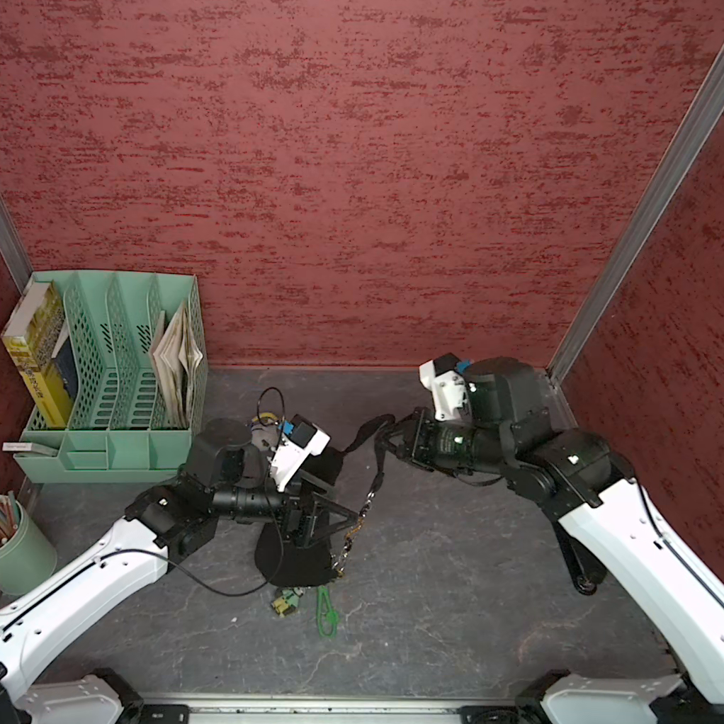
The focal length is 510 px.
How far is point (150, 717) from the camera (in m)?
0.764
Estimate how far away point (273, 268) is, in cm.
105.1
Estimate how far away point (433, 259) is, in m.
1.035
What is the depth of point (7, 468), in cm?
101.8
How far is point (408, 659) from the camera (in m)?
0.826
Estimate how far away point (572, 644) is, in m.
0.848
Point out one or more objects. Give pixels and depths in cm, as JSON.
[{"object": "yellow book", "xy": [33, 331], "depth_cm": 93.4}, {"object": "folded papers", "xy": [177, 354], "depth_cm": 93.9}]
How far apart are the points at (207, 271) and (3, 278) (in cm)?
39.8
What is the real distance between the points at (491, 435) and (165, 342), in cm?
62.0
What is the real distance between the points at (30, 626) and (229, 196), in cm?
77.2
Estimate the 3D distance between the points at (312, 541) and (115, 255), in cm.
73.2
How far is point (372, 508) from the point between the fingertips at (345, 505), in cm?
5.9
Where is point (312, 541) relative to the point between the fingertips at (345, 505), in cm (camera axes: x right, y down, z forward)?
-4.8, 3.3, -6.5
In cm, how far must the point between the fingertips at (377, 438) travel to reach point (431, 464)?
10.3
